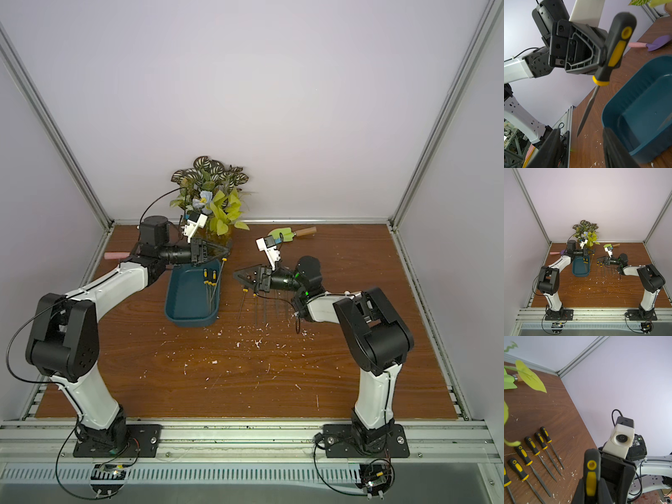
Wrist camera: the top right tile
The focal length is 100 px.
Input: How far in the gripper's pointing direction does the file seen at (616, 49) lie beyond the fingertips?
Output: Approximately 2.8cm
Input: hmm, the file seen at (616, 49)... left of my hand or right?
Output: Right
